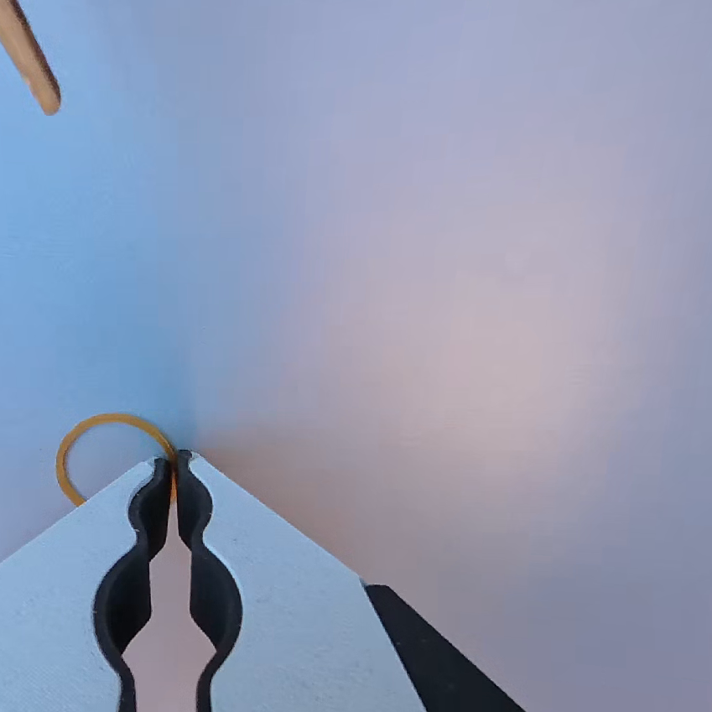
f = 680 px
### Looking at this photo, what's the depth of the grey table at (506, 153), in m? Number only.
0.137

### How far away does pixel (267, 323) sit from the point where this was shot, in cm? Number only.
14.0

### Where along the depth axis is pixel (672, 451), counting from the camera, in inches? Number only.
6.7

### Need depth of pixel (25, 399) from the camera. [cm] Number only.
13.5

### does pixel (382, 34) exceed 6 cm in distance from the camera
yes

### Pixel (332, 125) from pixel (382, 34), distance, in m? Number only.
0.014

